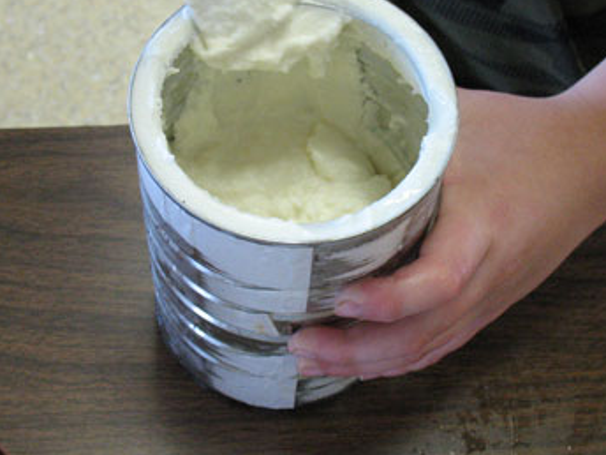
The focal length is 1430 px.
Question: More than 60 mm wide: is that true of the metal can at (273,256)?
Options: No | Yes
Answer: Yes

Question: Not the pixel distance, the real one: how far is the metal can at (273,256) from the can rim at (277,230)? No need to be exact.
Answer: 13 mm

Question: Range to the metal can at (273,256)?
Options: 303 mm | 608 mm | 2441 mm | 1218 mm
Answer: 608 mm

